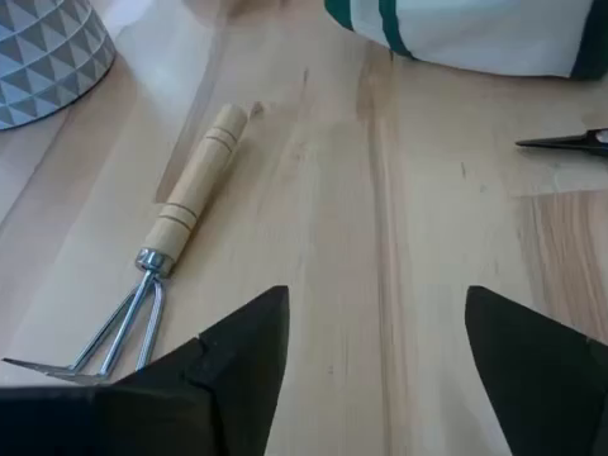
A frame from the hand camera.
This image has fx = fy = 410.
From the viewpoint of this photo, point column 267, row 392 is 8.7 centimeters away.
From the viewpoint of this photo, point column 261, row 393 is 8.3 centimeters away.
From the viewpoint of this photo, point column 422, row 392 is 13.5 centimeters away.
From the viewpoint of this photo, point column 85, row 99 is 31.4 centimeters away.
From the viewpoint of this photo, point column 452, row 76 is 22.9 centimeters away.
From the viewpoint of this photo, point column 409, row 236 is 17.3 centimeters away.
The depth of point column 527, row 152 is 18.3 centimeters.
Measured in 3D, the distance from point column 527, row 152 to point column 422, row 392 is 12.2 centimeters.
